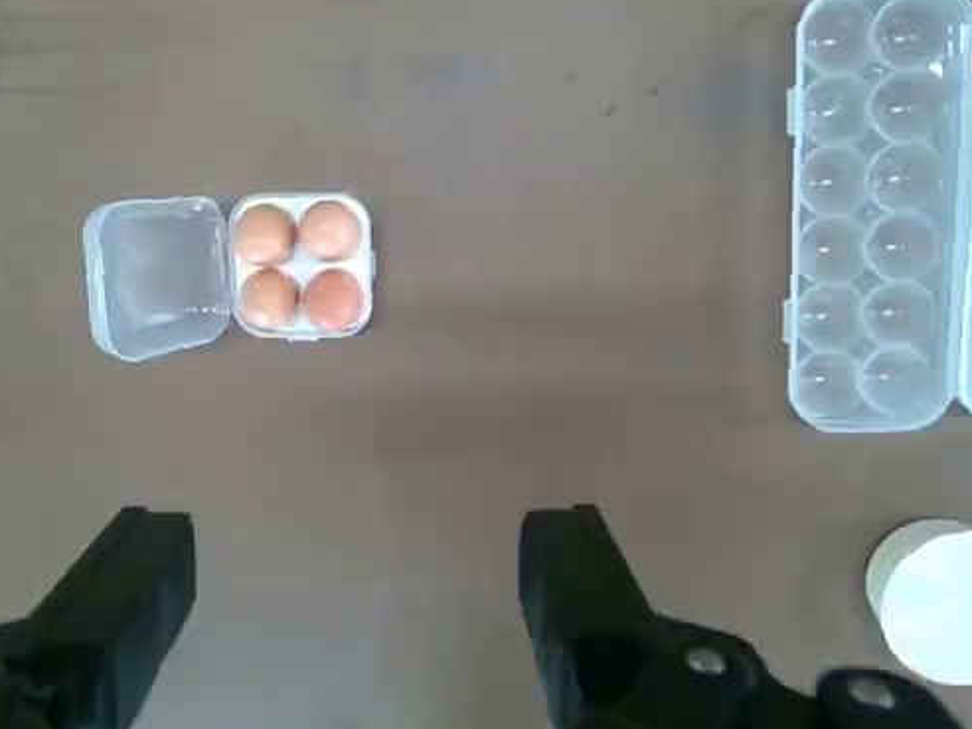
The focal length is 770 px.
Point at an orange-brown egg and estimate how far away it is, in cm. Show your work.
Position in the image: (267, 226)
Endpoints: (236, 234), (293, 234)
Apparent span = 293 − 236 = 57 px
Actual span ≈ 3.9 cm
Depth = focal length × actual span ÷ apparent span = 770 × 3.9 ÷ 57 = 52.7 cm
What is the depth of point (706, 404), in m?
0.573
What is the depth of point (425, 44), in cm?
54.8
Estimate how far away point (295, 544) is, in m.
0.611
